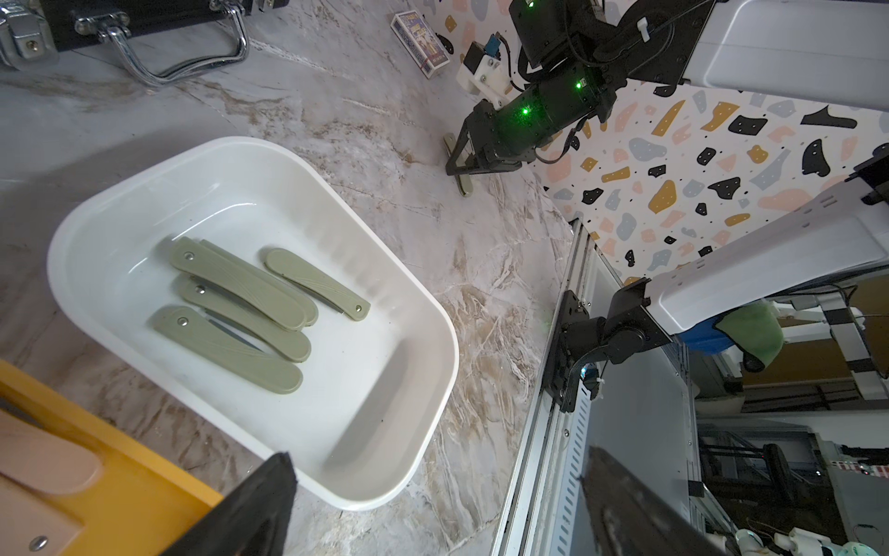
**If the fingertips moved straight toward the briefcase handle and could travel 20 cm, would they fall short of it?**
yes

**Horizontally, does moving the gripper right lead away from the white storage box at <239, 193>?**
yes

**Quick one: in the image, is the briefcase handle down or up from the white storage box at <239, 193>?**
up

